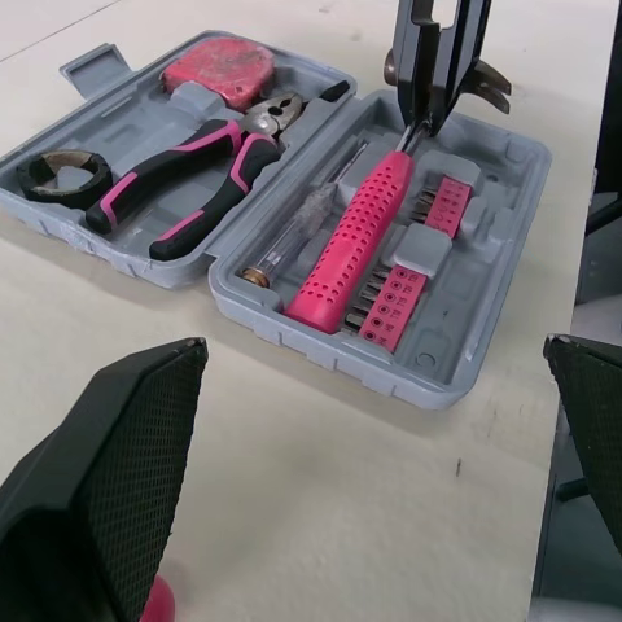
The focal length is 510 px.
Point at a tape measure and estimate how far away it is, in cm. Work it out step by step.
Location: (217, 66)
Endpoints: (178, 57), (267, 82)
Apparent size = √((267 − 178)² + (82 − 57)²) = 92 px
Physical size ≈ 5.9 cm
Distance = focal length × physical size / apparent size = 510 × 5.9 / 92 = 32.7 cm
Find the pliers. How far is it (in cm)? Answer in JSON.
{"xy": [250, 136], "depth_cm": 28.2}
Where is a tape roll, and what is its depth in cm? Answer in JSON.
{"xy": [43, 172], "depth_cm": 25.7}
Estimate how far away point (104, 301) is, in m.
0.230
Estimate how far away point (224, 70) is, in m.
0.320
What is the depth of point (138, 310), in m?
0.229
